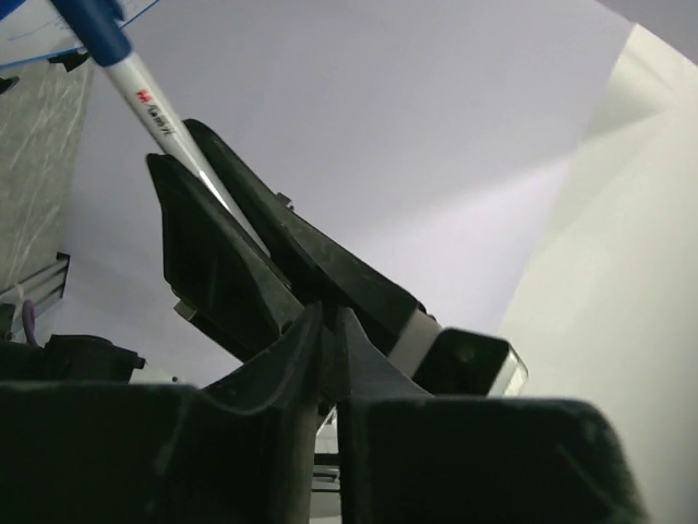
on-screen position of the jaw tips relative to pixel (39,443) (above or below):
above
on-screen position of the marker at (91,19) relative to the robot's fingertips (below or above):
above
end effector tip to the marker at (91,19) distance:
10.7 centimeters
